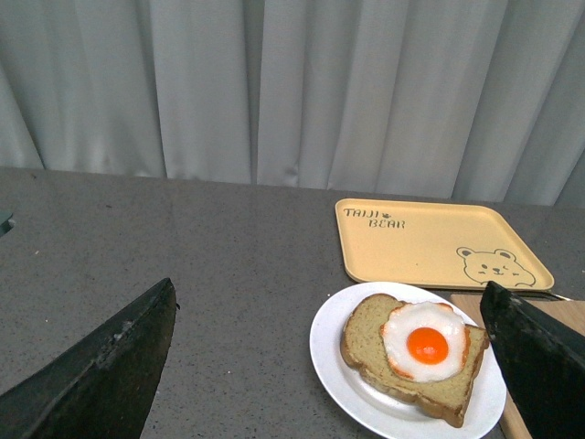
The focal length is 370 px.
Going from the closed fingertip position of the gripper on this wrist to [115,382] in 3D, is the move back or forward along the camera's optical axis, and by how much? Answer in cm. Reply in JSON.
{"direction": "back", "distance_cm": 3.1}

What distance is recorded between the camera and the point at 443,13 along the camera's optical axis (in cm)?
56.2

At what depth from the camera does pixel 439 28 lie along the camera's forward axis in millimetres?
574

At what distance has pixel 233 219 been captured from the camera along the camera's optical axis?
2.078 feet

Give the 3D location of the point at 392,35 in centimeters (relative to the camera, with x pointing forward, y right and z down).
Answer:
(57.4, 16.0, -30.0)

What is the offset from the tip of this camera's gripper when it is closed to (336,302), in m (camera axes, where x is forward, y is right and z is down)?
(0.339, 0.044, 0.075)

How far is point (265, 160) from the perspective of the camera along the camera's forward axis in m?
0.716

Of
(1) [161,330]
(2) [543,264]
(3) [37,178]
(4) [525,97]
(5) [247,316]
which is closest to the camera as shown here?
(1) [161,330]

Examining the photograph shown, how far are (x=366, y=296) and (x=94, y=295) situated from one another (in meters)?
0.346

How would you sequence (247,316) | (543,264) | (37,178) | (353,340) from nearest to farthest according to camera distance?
(353,340)
(247,316)
(543,264)
(37,178)

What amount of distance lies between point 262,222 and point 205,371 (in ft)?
0.983

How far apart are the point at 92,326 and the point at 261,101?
17.21 inches

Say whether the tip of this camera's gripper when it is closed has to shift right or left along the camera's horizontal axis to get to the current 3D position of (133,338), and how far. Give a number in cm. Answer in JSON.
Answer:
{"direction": "left", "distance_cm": 4.3}

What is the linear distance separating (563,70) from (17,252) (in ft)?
3.031

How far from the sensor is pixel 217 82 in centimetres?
63.4

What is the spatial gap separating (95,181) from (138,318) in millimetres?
746

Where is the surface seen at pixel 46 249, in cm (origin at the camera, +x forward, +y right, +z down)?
(53.9, -36.6, 3.6)

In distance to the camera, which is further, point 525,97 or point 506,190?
point 506,190

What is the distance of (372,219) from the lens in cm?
65.7

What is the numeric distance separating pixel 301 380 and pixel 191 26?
1.813ft

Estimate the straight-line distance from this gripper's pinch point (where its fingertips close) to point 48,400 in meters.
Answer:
0.067

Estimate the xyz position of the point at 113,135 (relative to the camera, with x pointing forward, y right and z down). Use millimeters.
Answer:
(700, -344, -172)

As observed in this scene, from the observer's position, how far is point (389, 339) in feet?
1.203

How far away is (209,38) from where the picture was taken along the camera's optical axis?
1.947 feet

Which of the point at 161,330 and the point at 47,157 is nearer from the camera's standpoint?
the point at 161,330

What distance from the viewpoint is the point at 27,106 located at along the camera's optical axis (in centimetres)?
69.3
